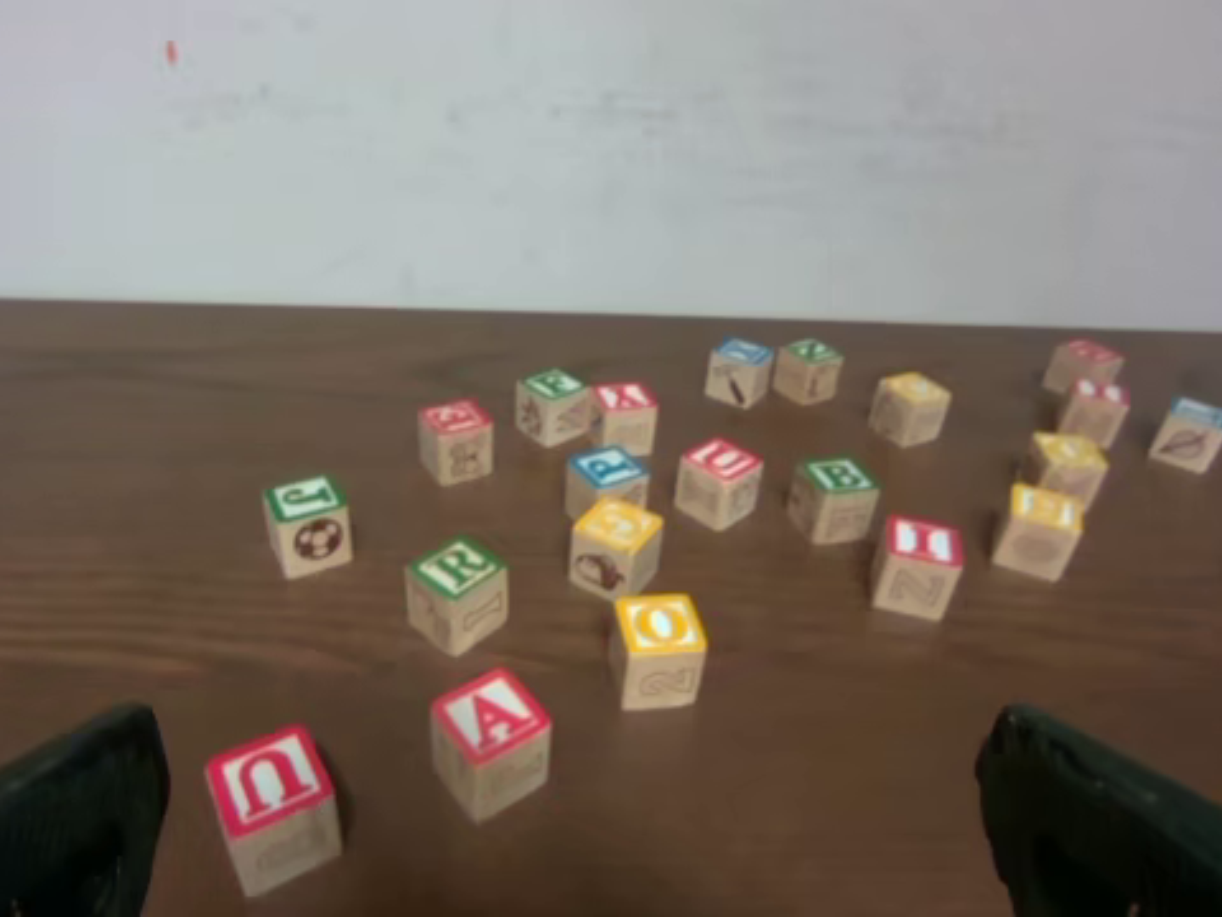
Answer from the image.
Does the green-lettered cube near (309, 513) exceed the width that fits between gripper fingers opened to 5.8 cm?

nope

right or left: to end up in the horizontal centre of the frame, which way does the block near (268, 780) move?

right

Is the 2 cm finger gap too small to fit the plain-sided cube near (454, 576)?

yep

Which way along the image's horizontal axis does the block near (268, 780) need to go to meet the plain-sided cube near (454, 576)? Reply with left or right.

right

